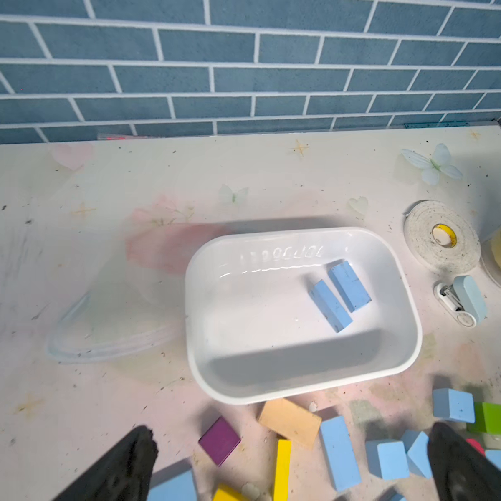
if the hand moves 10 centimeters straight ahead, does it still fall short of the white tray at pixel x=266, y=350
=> yes
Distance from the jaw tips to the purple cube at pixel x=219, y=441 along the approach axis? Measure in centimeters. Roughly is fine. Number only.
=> 11
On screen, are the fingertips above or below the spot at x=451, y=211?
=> below
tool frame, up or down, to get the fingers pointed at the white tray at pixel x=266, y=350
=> down
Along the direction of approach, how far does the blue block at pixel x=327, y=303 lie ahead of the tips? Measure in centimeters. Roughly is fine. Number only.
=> 23
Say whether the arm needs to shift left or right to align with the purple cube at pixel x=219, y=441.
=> left
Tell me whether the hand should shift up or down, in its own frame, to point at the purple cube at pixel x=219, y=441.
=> down
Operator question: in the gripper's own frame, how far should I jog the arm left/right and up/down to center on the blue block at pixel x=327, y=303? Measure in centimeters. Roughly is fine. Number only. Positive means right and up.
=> [+5, -10]
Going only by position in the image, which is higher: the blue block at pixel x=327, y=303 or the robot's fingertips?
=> the blue block at pixel x=327, y=303
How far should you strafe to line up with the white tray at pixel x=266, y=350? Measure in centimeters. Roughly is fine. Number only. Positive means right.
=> -3
